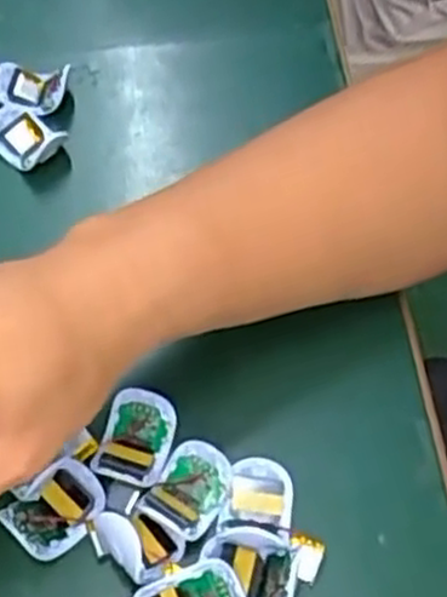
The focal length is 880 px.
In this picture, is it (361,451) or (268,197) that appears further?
(361,451)

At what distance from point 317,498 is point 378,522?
2.9cm

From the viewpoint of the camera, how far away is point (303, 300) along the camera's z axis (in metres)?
0.393

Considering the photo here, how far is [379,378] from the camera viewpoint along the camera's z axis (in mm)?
421

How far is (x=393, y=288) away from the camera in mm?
422

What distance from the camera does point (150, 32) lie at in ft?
1.765

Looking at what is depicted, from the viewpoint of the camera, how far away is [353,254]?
0.386 meters

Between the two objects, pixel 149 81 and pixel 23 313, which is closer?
pixel 23 313

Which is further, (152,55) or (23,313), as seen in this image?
(152,55)

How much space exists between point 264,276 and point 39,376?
0.371 feet

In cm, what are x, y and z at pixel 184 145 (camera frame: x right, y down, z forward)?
(-2.2, -8.6, 49.4)

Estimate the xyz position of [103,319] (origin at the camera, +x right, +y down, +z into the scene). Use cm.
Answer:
(-4.2, 0.7, 30.7)

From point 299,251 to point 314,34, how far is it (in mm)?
219

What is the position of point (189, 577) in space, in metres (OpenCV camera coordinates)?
(-0.014, 0.111, 0.349)

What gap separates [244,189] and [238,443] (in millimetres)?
117

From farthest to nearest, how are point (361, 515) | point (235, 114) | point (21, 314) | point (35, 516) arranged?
point (235, 114) → point (361, 515) → point (35, 516) → point (21, 314)

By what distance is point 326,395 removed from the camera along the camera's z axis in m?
0.418

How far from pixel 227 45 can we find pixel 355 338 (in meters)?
0.215

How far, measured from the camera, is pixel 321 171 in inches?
15.38

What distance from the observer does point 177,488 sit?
37.9 centimetres

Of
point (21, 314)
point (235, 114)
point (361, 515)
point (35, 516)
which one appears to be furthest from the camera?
point (235, 114)

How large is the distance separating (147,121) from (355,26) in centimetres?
44.6

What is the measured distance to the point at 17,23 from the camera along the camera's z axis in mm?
539
